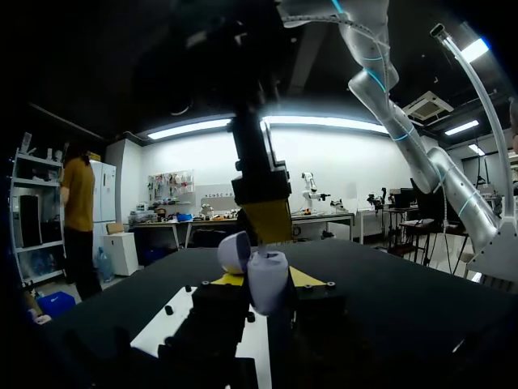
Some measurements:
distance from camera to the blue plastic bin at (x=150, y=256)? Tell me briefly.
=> It's 2110 mm away.
